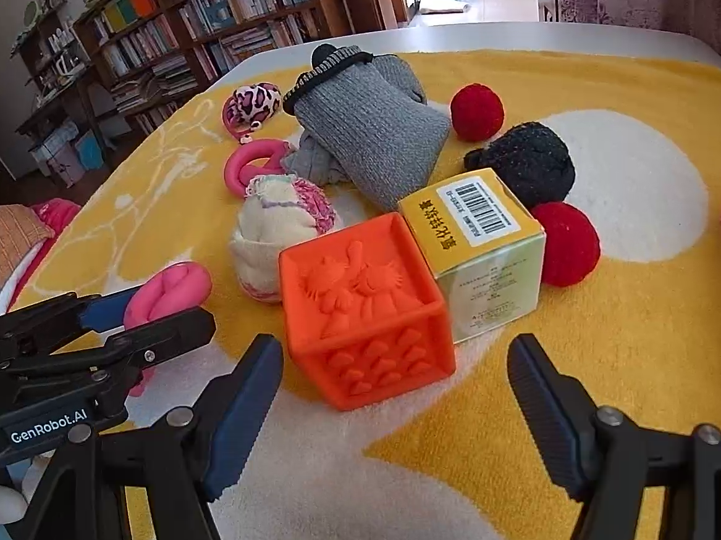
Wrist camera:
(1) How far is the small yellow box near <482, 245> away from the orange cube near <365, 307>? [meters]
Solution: Around 0.045 meters.
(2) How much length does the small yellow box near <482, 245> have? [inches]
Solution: Looks like 2.6 inches.
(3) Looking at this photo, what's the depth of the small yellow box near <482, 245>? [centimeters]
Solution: It's 12.8 centimeters away.
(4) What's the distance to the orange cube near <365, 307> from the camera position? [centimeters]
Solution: 12.5 centimeters or so.
